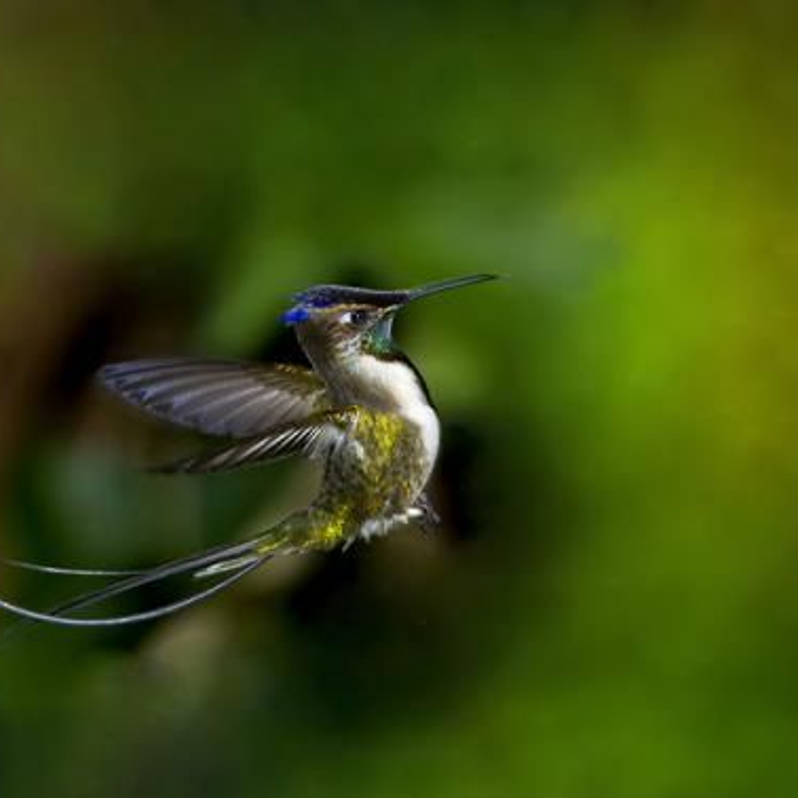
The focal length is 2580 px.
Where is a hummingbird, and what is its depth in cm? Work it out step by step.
Pixel: (311, 419)
Edges: (100, 376), (438, 419)
Size in pixels = √((438 − 100)² + (419 − 376)²) = 341 px
Physical size ≈ 5.3 cm
Distance = focal length × physical size / size in pixels = 2580 × 5.3 / 341 = 40.1 cm
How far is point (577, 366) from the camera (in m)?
0.434
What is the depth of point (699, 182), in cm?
43.2
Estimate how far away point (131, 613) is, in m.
0.439
